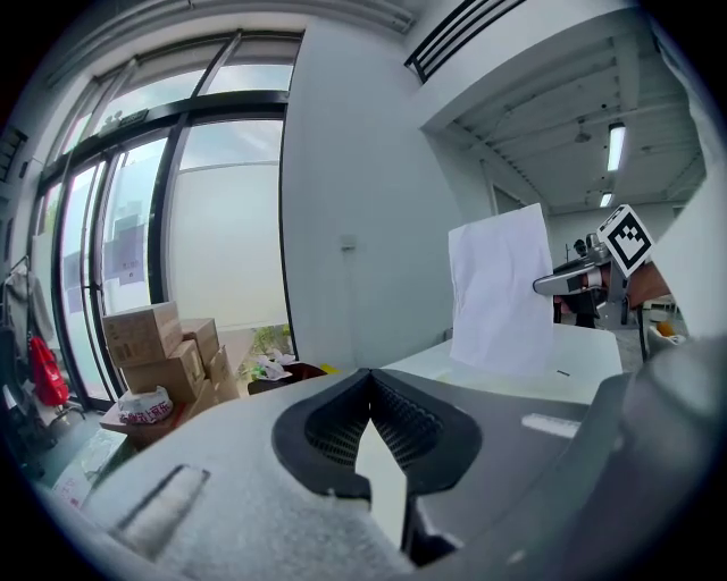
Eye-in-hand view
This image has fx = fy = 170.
> the point at (311, 334) further than 0.6 m from cam
yes
> Give the depth of the point at (435, 153) relative to the camera.
about 1.3 m
> Using depth, how far is the point at (449, 291) from the point at (442, 219)?
about 0.6 m
> how far is it the point at (311, 334) to the point at (435, 153)
about 1.8 m
